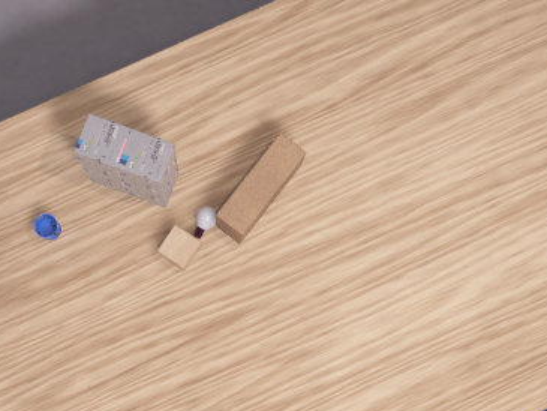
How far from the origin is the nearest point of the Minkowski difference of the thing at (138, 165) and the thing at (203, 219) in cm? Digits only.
4.0
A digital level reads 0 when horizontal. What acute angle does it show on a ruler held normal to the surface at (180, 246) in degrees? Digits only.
90
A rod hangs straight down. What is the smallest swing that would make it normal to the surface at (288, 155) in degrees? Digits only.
0
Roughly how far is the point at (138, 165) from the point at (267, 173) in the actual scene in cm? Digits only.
16.4
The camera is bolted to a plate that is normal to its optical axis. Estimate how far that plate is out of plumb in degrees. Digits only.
78
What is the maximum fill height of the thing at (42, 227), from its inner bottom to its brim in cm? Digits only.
2.5
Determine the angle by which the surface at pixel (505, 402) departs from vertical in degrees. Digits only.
90
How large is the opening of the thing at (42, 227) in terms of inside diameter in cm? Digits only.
2.8
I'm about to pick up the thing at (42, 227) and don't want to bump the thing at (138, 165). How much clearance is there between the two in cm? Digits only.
6.6
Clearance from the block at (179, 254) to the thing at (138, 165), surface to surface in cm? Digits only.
3.0
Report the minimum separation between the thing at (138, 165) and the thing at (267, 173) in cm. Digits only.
6.7
